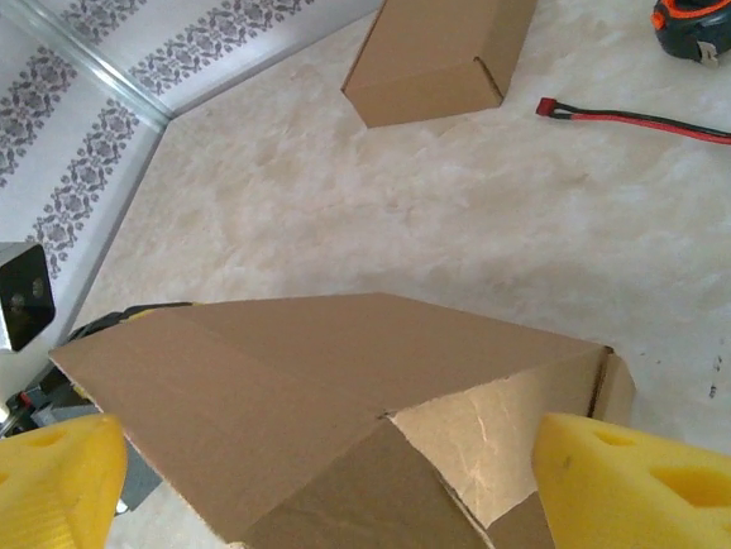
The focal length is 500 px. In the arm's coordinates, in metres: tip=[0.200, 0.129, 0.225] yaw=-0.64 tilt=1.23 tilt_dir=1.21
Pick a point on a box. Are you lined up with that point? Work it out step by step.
Box: pixel (440, 49)
Where the gripper would land if lowered straight down: below the image
Gap right in the image ≈ 0.000 m
Gap up in the image ≈ 0.368 m
Image right, in the arm's axes = (cos(yaw), sin(yaw)) = (cos(-0.64), sin(-0.64)) = (0.802, -0.597)
Image up, in the arm's axes = (-sin(yaw), cos(yaw)) = (0.597, 0.802)
Move = gap right × image right + gap up × image up = 0.000 × (0.802, -0.597) + 0.368 × (0.597, 0.802) = (0.220, 0.295) m
Target = tip + move = (0.200, 0.129) + (0.220, 0.295) = (0.420, 0.424) m
Distance to move = √(0.220² + 0.295²) = 0.368 m
Lined up (within 0.02 m)? 0.368 ≥ 0.02, so no
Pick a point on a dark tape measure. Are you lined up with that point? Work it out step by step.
Dark tape measure: pixel (693, 10)
Where the gripper would land if lowered straight down: below the image
Gap right in the image ≈ 0.151 m
Gap up in the image ≈ 0.277 m
Image right, in the arm's axes = (cos(yaw), sin(yaw)) = (cos(-0.64), sin(-0.64)) = (0.802, -0.597)
Image up, in the arm's axes = (-sin(yaw), cos(yaw)) = (0.597, 0.802)
Move = gap right × image right + gap up × image up = 0.151 × (0.802, -0.597) + 0.277 × (0.597, 0.802) = (0.286, 0.132) m
Target = tip + move = (0.200, 0.129) + (0.286, 0.132) = (0.486, 0.261) m
Distance to move = √(0.286² + 0.132²) = 0.315 m
Lined up (within 0.02 m)? 0.315 ≥ 0.02, so no
